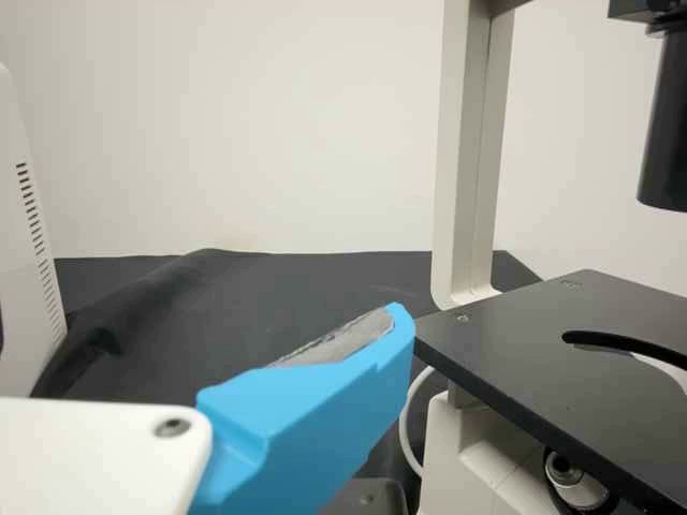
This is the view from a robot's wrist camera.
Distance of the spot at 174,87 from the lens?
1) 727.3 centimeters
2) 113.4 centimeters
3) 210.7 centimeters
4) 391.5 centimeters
2
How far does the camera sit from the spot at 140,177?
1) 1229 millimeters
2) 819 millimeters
1
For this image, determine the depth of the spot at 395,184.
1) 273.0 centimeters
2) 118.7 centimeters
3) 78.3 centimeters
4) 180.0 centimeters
2
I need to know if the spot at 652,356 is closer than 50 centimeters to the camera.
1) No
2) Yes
2
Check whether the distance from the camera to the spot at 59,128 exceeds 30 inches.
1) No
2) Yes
2
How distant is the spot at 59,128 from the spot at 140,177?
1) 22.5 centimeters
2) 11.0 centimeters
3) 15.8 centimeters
1
